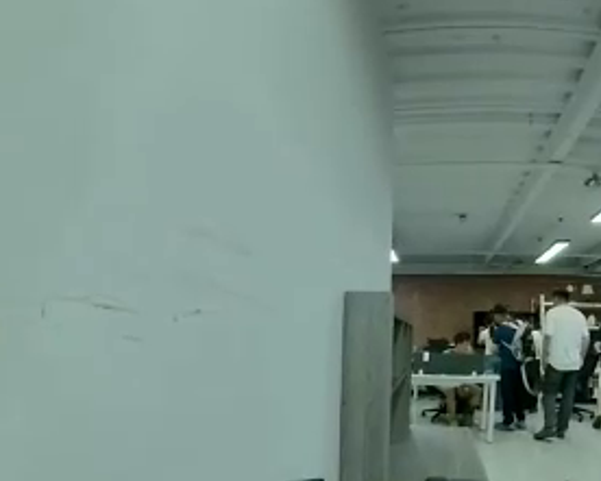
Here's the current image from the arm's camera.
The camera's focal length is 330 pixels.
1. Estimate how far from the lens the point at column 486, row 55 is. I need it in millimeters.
1894
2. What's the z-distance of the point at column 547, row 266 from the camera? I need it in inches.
163.8
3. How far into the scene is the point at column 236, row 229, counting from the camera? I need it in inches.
18.2
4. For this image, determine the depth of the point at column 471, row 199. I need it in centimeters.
385.1
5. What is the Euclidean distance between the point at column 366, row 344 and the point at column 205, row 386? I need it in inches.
23.4
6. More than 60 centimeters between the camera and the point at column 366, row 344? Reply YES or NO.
YES
